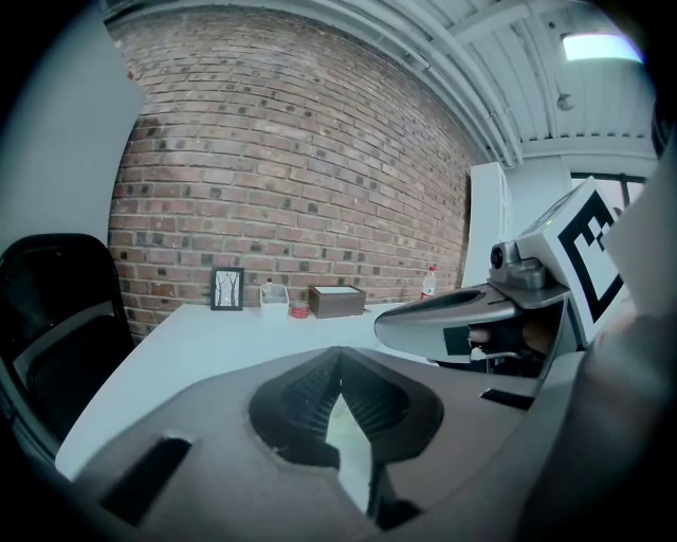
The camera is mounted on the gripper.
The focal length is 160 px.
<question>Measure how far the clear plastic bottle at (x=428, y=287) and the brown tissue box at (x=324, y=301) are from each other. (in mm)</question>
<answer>About 559mm.</answer>
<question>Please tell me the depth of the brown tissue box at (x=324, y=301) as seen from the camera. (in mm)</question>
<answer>About 545mm.</answer>
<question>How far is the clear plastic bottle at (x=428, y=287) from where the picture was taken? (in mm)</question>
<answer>About 759mm.</answer>
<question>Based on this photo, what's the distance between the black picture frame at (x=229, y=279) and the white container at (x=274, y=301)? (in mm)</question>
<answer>About 177mm.</answer>
